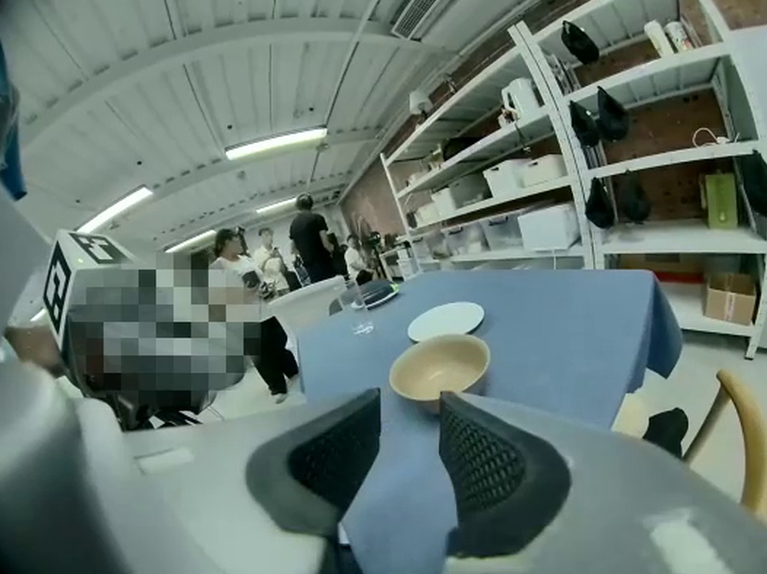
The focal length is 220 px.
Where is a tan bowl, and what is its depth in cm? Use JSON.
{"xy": [438, 367], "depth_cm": 27.8}
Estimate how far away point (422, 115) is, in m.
1.76
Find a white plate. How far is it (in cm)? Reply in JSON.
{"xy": [448, 321], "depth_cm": 42.9}
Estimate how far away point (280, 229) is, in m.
4.53
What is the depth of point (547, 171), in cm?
108.2
